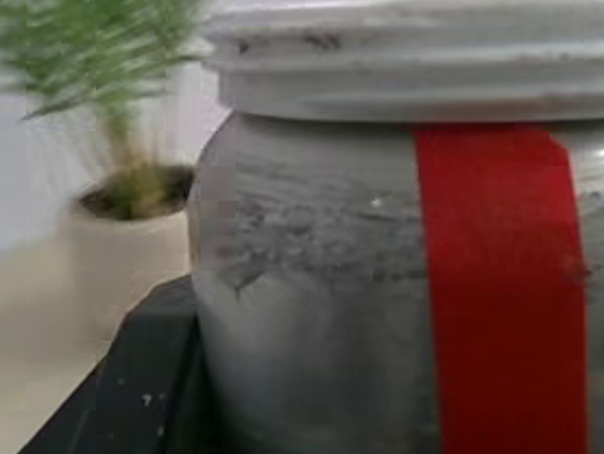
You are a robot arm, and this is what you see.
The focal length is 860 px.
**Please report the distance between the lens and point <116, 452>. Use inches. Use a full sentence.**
The distance between the lens and point <116, 452> is 2.6 in.

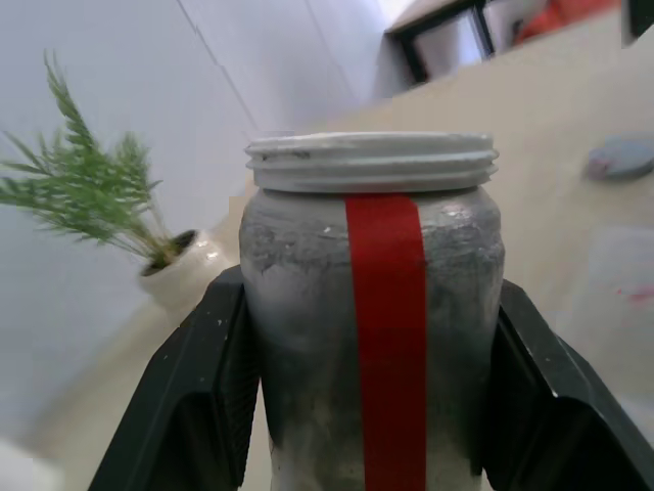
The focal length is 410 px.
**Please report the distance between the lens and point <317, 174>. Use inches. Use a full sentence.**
The distance between the lens and point <317, 174> is 2.4 in.

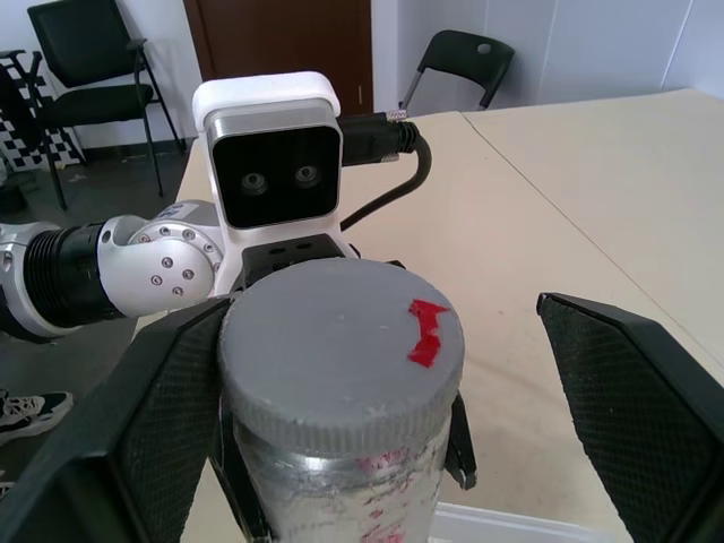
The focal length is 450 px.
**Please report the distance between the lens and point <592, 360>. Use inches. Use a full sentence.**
The distance between the lens and point <592, 360> is 3.2 in.

